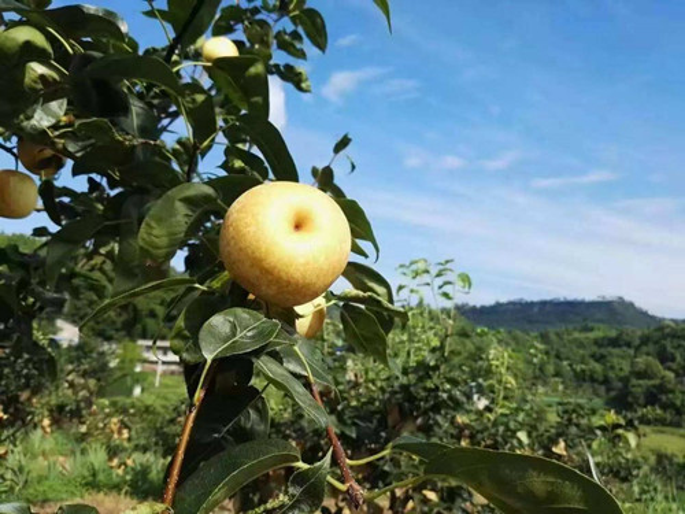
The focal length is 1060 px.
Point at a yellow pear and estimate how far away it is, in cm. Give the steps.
Position in the image: (285, 243)
Opposite edges: (221, 235), (350, 250)
Size in the image = √((350 - 221)² + (250 - 235)²) = 130 px
True size ≈ 8.6 cm
Depth = focal length · true size / size in the image = 1060 · 8.6 / 130 = 70.1 cm
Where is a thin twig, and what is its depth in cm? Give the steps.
Position in the image: (336, 446)
Opposite edges: (296, 347), (359, 507)
Size in the image = √((359 - 296)² + (507 - 347)²) = 172 px
True size ≈ 10.0 cm
Depth = focal length · true size / size in the image = 1060 · 10.0 / 172 = 61.6 cm
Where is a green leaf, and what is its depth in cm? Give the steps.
Position in the image: (137, 294)
Opposite edges: (80, 325), (192, 277)
Size in the image = √((192 - 80)² + (325 - 277)²) = 122 px
True size ≈ 7.7 cm
Depth = focal length · true size / size in the image = 1060 · 7.7 / 122 = 66.9 cm
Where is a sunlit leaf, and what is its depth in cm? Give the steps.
Position in the image: (236, 333)
Opposite edges: (200, 340), (280, 324)
Size in the image = √((280 - 200)² + (340 - 324)²) = 82 px
True size ≈ 4.9 cm
Depth = focal length · true size / size in the image = 1060 · 4.9 / 82 = 63.3 cm
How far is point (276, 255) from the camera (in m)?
0.694
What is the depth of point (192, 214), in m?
0.742
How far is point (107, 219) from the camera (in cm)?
93.4
